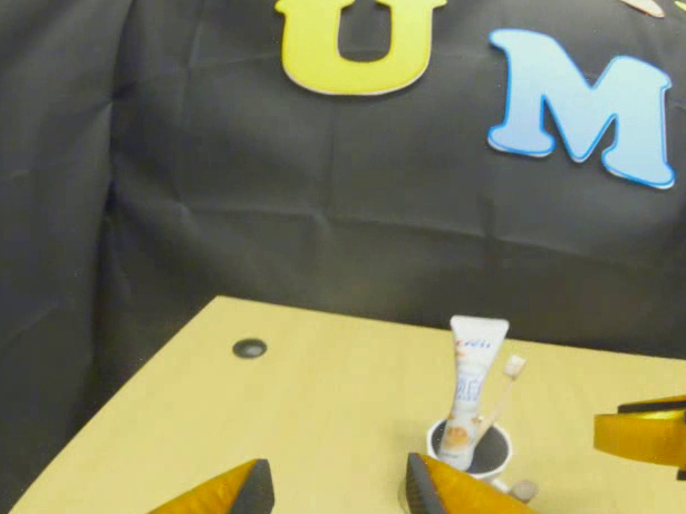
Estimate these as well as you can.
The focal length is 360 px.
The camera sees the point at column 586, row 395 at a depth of 17.4 inches.
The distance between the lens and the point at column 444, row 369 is 20.8 inches.
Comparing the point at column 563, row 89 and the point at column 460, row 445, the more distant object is the point at column 563, row 89.
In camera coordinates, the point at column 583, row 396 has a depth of 17.3 inches.
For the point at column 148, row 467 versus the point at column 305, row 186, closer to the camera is the point at column 148, row 467.
